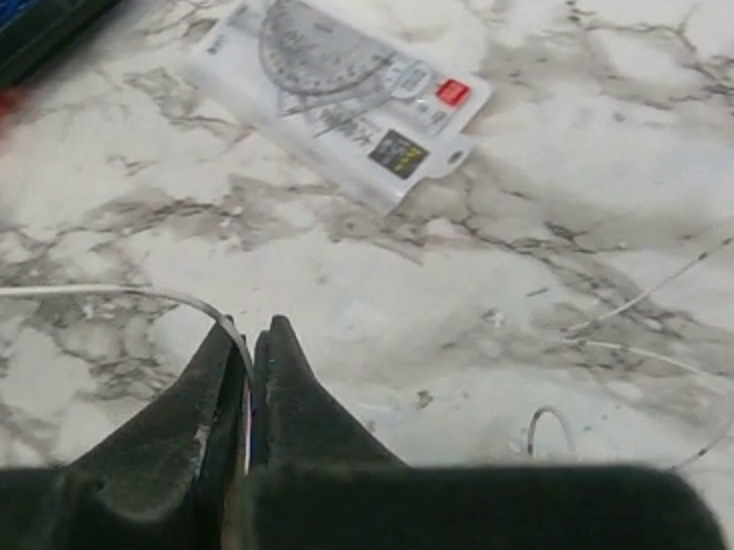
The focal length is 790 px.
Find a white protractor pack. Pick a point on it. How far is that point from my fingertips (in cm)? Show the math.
Where the fingertips would meet: pixel (263, 336), depth: about 14.9 cm
White protractor pack: pixel (371, 113), depth: about 39.4 cm
Forward = object depth - fingertip depth = 39.4 - 14.9 = 24.5 cm
Right of the fingertips: about 4.4 cm
Down from the fingertips: about -8.0 cm
Distance = sqrt(forward^2 + right^2 + down^2) = sqrt(24.5^2 + 4.4^2 + (-8.0)^2) = 26.1 cm
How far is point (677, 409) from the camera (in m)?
0.290
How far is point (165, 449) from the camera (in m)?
0.085
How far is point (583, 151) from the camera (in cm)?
34.8
